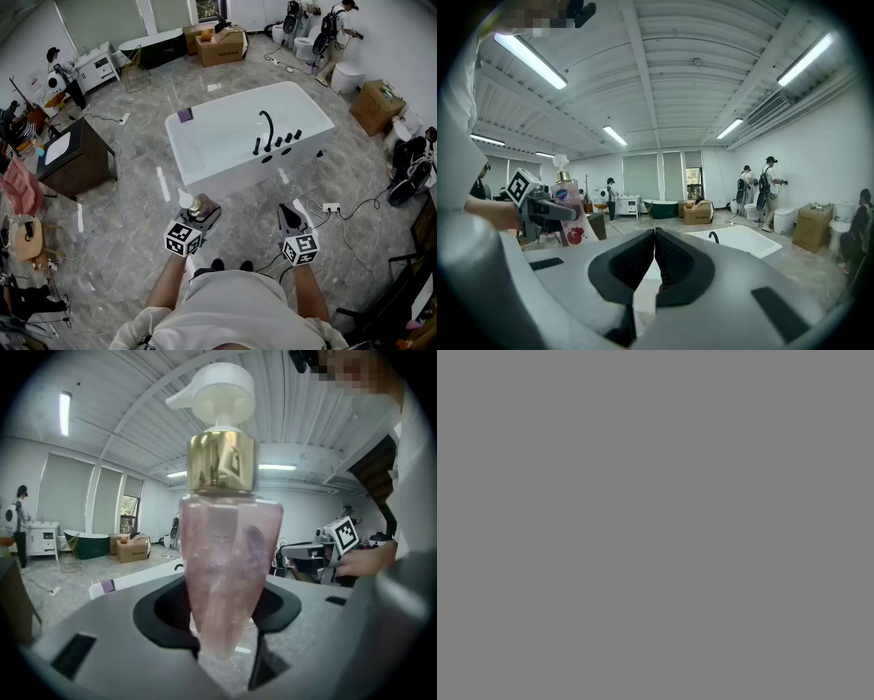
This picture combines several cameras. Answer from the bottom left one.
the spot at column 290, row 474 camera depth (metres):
2.63
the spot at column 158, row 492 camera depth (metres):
4.06
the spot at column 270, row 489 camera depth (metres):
3.24
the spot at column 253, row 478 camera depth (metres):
0.08
